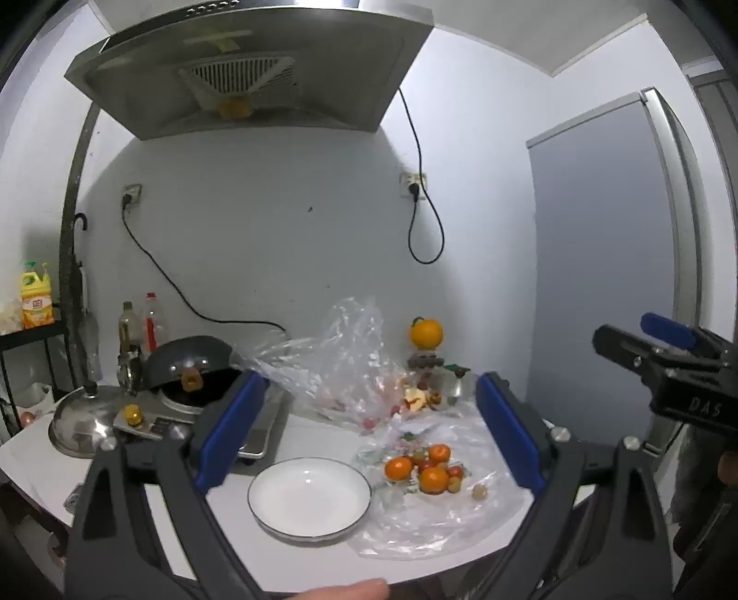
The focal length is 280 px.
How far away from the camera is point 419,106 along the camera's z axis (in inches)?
34.36

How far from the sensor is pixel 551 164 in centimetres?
65.2

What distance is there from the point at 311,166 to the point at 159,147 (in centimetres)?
59.4

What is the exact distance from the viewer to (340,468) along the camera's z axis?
397 millimetres

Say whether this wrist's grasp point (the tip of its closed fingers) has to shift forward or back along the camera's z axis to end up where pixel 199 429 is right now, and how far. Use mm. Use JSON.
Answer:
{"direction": "back", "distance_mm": 54}

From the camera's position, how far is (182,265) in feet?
2.500

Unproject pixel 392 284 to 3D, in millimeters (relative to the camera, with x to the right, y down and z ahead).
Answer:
(80, -43, 899)

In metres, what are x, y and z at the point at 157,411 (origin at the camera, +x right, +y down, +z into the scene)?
(-0.404, 0.219, 0.399)

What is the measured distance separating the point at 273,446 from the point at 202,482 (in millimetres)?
506

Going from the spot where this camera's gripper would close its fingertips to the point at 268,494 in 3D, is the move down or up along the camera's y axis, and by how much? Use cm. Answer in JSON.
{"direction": "down", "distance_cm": 25.9}

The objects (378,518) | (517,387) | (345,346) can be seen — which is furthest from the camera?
(517,387)

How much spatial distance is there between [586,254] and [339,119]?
85.5cm

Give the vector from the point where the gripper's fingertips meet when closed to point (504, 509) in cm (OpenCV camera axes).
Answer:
(20.3, 27.7, 16.2)

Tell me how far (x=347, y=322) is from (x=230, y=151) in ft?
2.276

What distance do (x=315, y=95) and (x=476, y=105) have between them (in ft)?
2.261

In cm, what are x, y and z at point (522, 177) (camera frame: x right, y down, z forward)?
(65.1, -50.3, 97.6)

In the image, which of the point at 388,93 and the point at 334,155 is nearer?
the point at 388,93

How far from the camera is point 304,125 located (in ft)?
2.615

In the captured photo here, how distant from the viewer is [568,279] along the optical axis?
2.128 feet

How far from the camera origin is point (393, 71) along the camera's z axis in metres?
0.512

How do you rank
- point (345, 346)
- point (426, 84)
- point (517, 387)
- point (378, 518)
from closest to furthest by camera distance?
point (378, 518) → point (345, 346) → point (426, 84) → point (517, 387)

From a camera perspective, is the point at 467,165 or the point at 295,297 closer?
the point at 295,297

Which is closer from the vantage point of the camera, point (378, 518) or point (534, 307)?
point (378, 518)

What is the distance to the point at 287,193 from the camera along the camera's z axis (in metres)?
0.816

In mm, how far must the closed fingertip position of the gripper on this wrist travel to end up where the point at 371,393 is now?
484

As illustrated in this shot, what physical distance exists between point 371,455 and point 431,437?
0.406ft

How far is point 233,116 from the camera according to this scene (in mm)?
619
